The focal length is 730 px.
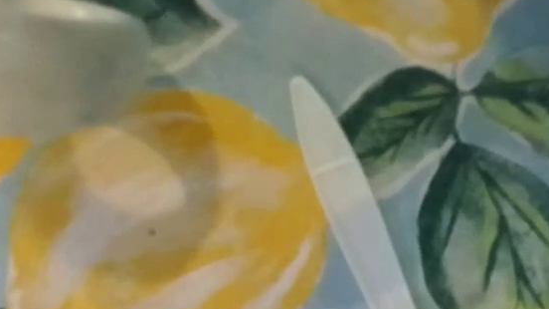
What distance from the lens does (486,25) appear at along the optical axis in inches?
5.96

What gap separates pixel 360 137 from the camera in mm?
160

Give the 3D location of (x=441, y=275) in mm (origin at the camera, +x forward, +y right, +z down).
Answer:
(163, 38, 28)

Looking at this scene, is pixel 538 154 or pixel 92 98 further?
pixel 538 154

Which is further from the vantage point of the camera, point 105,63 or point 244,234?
point 244,234

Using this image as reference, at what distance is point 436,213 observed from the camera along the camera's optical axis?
161mm

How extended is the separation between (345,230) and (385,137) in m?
0.02

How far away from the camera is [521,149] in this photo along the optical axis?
154mm

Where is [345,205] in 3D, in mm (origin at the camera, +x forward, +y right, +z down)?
(164, 16, 12)

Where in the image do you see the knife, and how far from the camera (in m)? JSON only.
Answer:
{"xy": [375, 266], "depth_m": 0.165}

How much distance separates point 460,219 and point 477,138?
0.02m

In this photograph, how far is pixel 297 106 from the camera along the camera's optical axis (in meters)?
0.16

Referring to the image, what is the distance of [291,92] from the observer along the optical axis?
0.16 metres

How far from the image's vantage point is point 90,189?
17.3cm

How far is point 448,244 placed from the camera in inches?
6.37

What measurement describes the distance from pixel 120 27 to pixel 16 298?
0.09 m

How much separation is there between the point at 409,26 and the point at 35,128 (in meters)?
0.08
